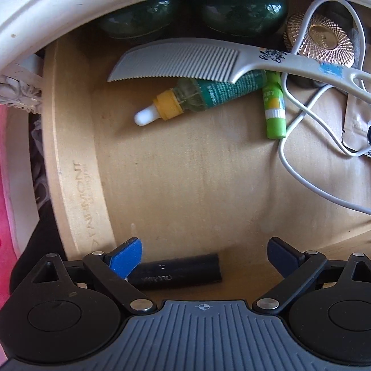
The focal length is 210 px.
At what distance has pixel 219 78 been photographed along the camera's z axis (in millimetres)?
127

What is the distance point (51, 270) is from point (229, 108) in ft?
0.536

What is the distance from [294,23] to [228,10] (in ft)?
0.169

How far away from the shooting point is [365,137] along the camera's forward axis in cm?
14.7

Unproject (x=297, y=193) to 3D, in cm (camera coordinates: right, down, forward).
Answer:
(9.5, 0.7, 16.4)

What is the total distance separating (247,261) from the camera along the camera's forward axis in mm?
171

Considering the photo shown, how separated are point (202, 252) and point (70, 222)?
108mm

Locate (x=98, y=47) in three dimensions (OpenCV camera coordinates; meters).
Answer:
(-0.087, -0.133, 0.163)

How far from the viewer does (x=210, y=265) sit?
15.3 centimetres

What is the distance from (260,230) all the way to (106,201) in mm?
136

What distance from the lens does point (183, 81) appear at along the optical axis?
139 mm

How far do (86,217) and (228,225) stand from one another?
113 millimetres

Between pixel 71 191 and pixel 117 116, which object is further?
pixel 117 116

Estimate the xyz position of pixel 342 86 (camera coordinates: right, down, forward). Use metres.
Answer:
(0.100, -0.067, 0.101)

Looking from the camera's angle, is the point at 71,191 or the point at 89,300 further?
the point at 71,191

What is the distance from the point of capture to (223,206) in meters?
0.172

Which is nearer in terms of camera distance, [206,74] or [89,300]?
[89,300]

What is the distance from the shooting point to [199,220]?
0.572 feet

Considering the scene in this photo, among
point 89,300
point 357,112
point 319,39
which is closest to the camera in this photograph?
point 89,300

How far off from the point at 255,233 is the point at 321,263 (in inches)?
3.85

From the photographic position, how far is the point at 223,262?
17.3cm

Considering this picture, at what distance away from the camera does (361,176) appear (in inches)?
6.13

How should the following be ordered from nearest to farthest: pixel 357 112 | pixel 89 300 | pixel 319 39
pixel 89 300
pixel 319 39
pixel 357 112
